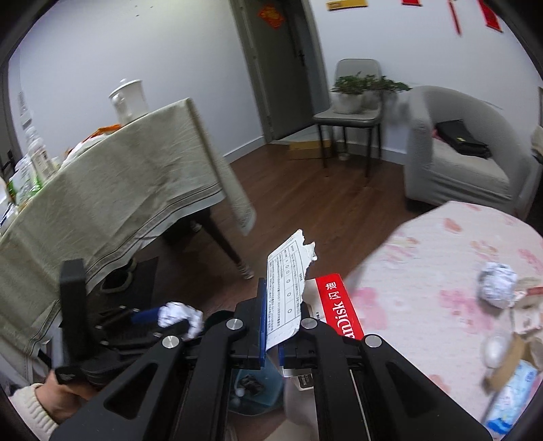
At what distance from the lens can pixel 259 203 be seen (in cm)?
131.3

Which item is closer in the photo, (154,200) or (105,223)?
(105,223)

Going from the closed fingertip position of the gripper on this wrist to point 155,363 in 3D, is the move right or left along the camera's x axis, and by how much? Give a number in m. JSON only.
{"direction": "left", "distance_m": 0.041}

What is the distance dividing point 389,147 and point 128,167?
164.8cm

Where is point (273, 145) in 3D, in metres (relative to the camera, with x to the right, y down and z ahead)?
(0.027, -0.912, 2.156)

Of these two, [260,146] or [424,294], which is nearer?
[424,294]

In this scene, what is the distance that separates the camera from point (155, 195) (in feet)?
1.464

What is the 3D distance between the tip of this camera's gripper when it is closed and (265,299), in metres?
0.027

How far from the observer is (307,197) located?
124.8cm

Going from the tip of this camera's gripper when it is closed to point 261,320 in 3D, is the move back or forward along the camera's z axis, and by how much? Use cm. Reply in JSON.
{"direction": "back", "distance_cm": 4.2}

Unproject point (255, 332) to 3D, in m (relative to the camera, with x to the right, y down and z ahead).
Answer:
(-0.007, 0.043, 0.079)

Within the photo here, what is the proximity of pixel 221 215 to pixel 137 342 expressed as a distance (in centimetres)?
117.7

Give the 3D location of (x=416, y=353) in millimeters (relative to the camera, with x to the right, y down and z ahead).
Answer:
(123, 106, 121)

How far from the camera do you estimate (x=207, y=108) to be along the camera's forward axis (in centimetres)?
160.3

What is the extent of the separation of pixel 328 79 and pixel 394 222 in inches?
48.35

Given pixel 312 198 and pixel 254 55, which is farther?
pixel 254 55

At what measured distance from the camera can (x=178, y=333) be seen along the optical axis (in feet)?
0.643

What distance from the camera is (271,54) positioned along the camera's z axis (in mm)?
1697

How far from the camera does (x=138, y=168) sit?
15.31 inches

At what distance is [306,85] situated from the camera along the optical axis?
2234 millimetres

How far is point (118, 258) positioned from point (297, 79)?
265.1 cm

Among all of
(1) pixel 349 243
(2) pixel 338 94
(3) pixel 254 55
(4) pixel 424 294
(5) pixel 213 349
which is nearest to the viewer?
(5) pixel 213 349

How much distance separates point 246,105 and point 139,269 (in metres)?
1.809

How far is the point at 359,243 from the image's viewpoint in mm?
892

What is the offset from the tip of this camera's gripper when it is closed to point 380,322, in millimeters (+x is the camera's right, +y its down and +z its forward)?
(96, 47, 25)

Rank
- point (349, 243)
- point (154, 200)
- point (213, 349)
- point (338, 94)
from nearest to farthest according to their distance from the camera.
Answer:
1. point (213, 349)
2. point (154, 200)
3. point (349, 243)
4. point (338, 94)

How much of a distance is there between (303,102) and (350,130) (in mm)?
1186
